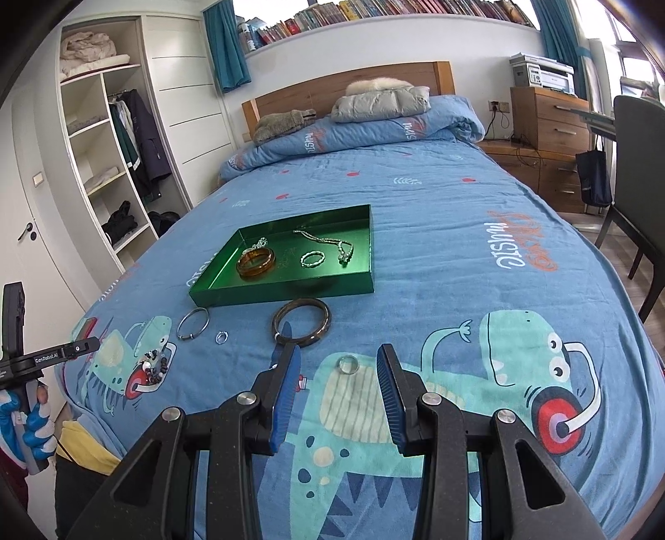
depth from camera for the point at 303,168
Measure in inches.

43.1 inches

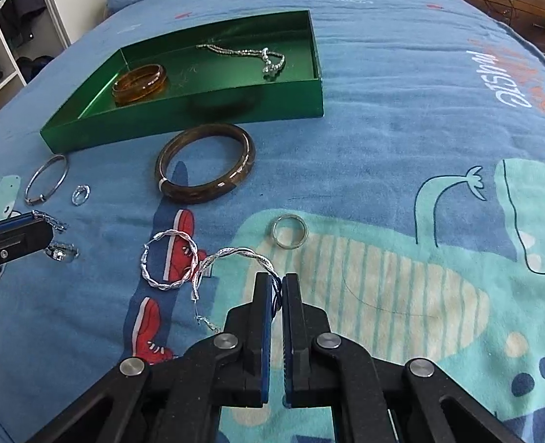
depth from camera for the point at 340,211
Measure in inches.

7.0 inches

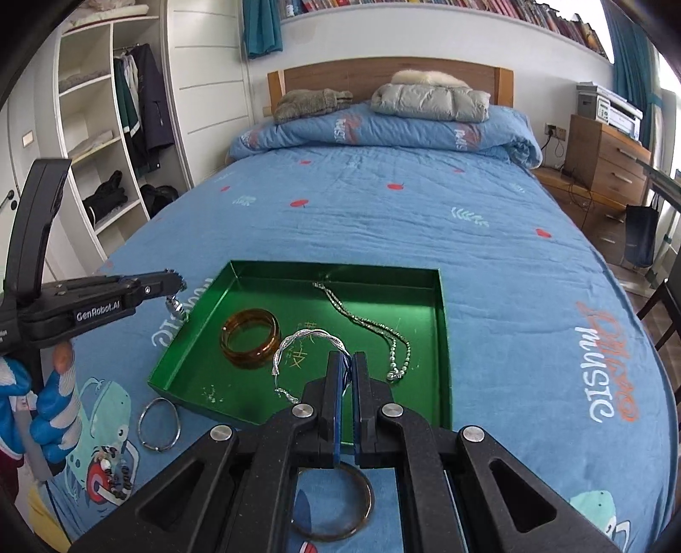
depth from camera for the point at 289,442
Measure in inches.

2.5 inches

